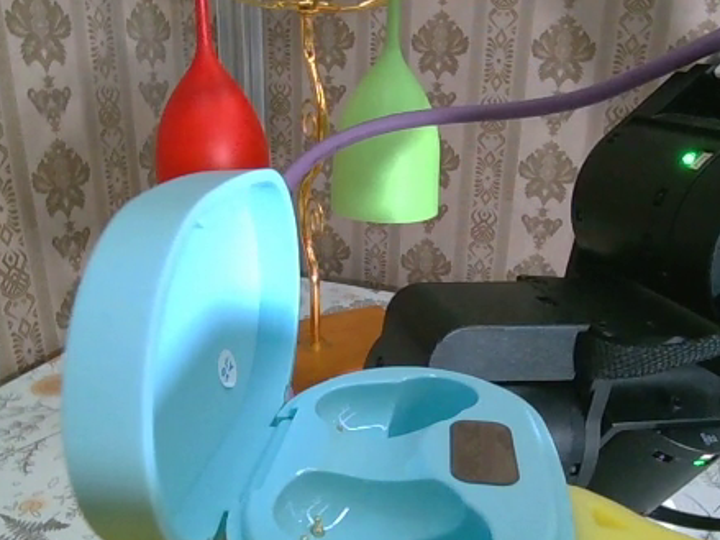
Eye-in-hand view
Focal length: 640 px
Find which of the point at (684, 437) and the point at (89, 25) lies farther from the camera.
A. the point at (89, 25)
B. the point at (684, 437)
A
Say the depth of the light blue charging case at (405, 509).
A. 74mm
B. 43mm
A
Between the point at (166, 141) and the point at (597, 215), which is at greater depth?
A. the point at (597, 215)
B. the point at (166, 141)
B
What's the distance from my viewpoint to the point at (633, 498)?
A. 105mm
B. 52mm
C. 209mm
C
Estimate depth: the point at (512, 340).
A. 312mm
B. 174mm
B
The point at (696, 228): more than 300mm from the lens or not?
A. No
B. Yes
A
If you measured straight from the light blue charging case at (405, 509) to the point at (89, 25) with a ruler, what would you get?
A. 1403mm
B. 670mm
B
